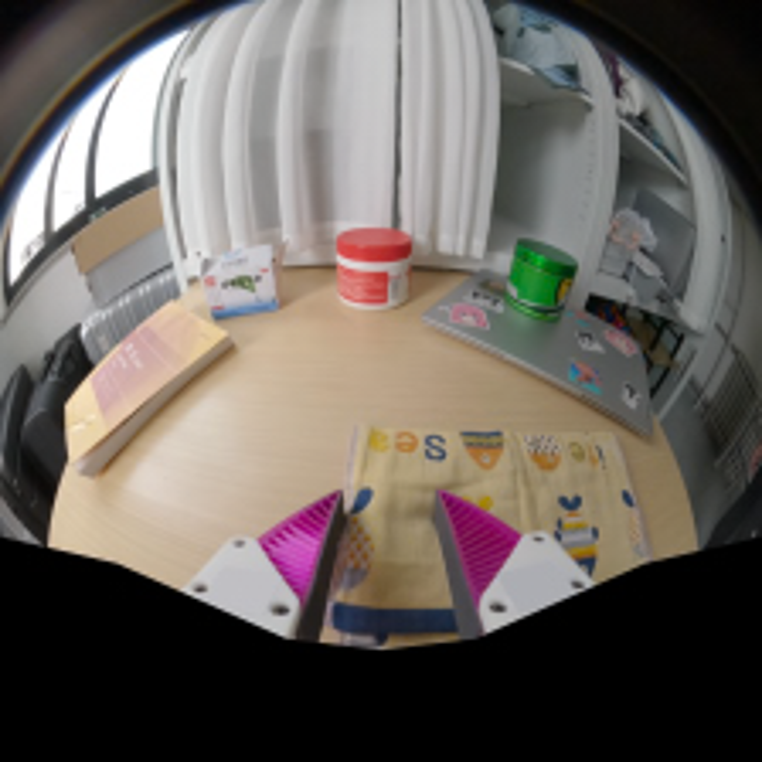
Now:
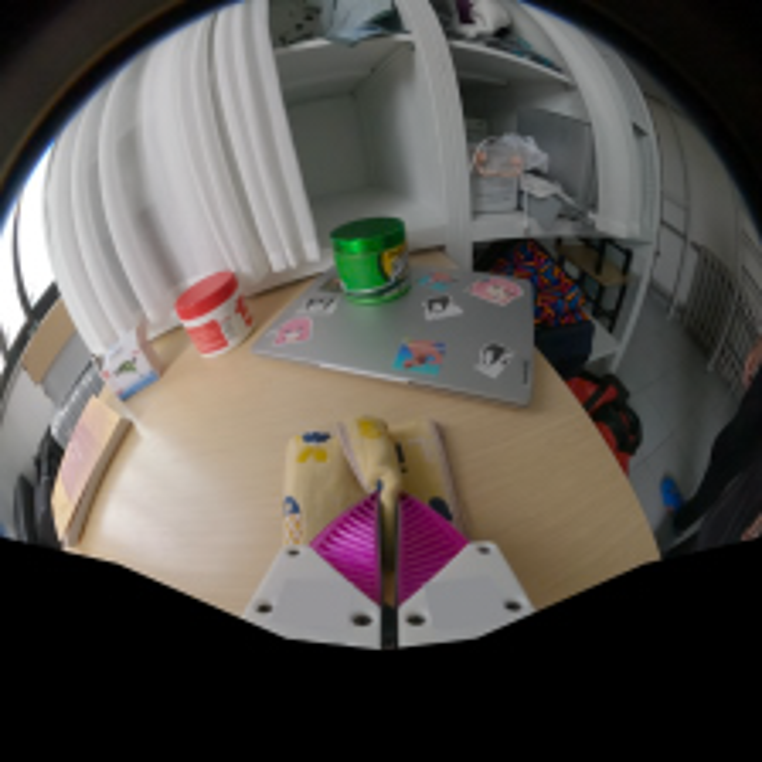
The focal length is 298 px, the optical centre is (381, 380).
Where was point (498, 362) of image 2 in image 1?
[633, 398]
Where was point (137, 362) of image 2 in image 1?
[261, 282]
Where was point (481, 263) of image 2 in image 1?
hidden
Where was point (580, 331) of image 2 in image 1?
hidden
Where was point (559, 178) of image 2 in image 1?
[660, 262]
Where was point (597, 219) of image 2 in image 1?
[681, 307]
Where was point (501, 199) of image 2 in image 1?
[617, 264]
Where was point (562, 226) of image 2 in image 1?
[653, 303]
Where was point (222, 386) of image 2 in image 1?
[382, 342]
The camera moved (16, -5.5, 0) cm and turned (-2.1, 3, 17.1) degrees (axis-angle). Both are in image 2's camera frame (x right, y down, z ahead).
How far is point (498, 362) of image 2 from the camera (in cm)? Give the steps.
Match in image 1: (633, 398)
Lens distortion: too large to triangulate
Depth ≈ 26.0 cm
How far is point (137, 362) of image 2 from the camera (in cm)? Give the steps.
Match in image 1: (261, 282)
Lens distortion: too large to triangulate
Depth ≈ 32.9 cm
